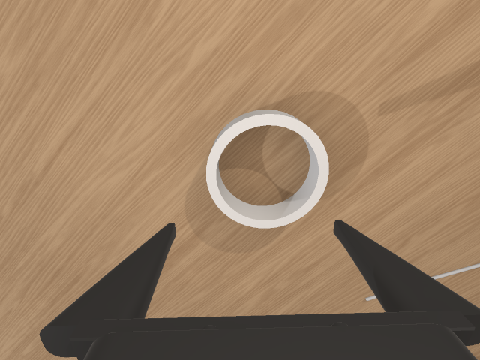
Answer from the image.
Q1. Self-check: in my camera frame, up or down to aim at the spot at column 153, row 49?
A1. up

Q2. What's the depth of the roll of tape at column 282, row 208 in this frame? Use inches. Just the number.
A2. 8.2

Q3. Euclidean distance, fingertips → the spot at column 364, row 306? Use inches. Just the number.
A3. 8.8

